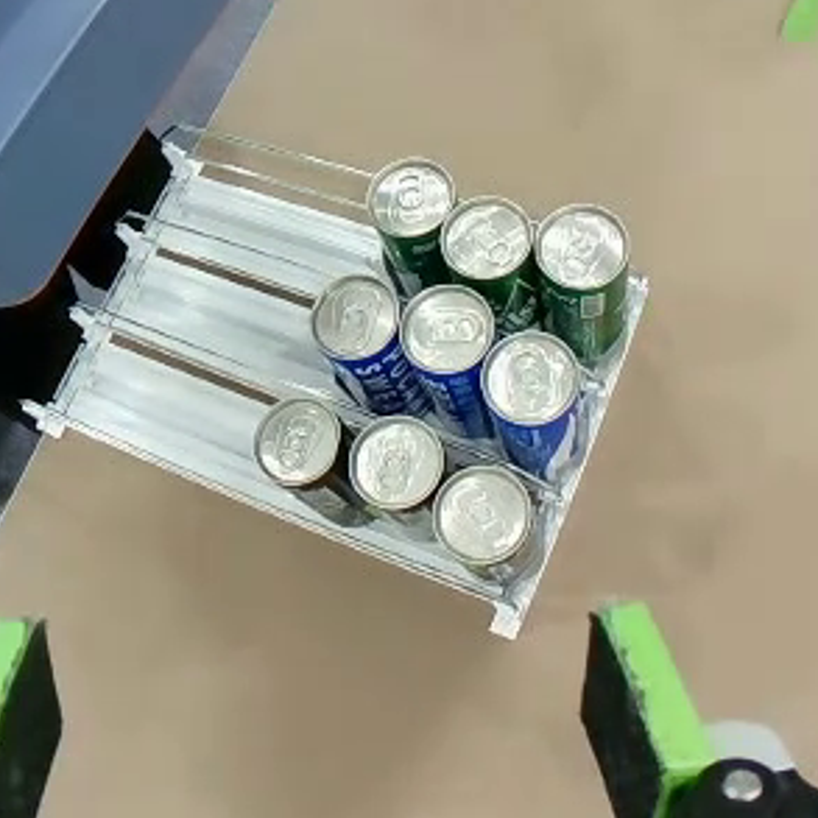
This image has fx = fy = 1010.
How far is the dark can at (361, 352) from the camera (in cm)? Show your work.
Real size ≈ 3.8 cm
Opposite edges: (331, 362), (397, 341)
Size in the image = √((397 − 331)² + (362 − 341)²) = 69 px
Depth = focal length × real size / size in the image = 1010 × 3.8 / 69 = 55.6 cm
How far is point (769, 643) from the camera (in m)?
0.554
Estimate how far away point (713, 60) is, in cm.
71.6
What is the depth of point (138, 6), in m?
0.498
